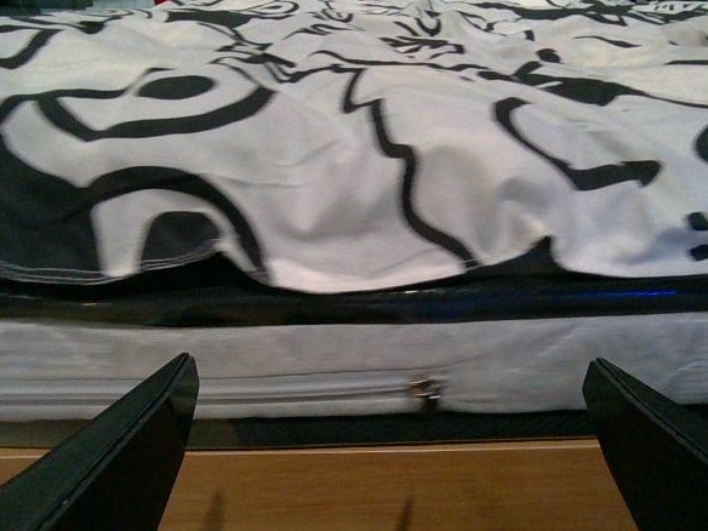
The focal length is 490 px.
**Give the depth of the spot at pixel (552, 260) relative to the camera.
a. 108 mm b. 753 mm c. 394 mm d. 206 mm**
d

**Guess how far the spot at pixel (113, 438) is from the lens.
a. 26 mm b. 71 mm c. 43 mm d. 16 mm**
b

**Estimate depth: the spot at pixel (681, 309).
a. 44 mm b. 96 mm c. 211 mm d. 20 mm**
c

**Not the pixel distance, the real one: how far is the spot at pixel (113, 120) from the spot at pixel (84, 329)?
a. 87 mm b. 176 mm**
a

